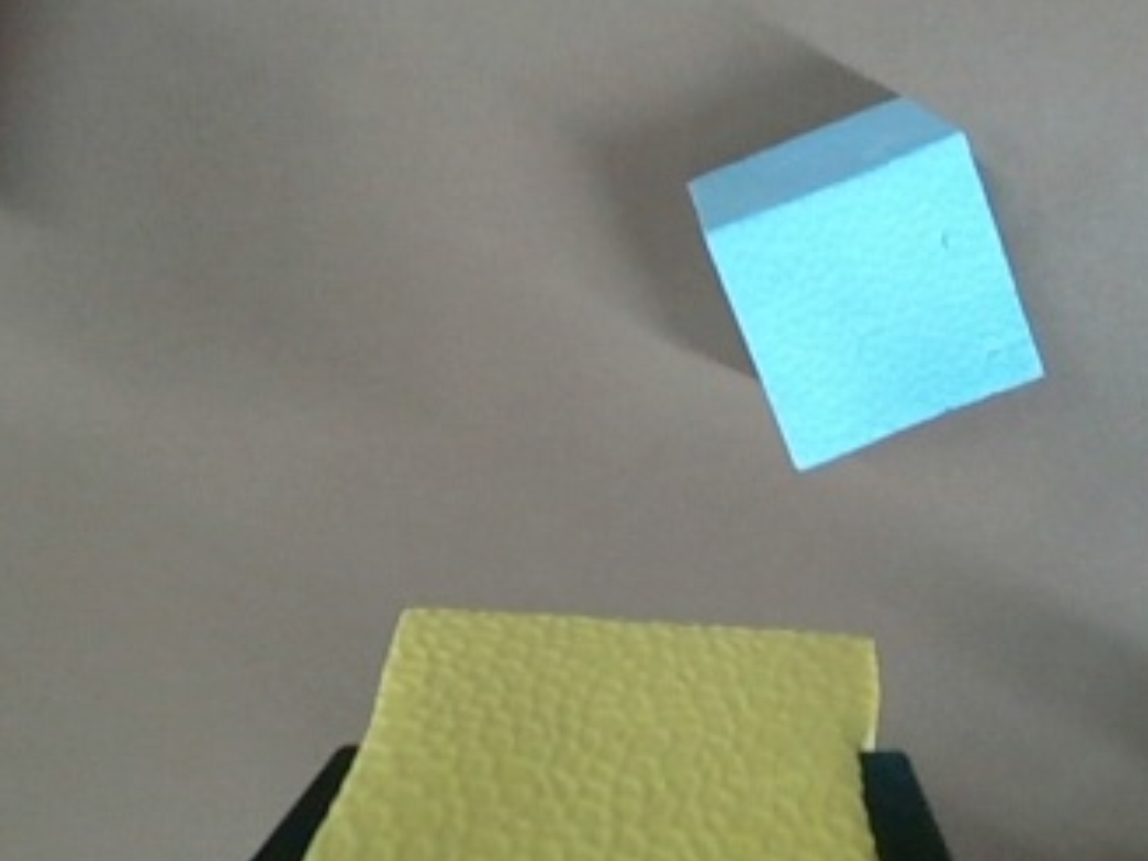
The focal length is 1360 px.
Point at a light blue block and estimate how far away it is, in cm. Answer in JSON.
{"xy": [852, 232], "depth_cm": 29.1}
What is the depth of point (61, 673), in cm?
37.5
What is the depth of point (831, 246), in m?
0.292
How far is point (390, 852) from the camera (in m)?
0.125
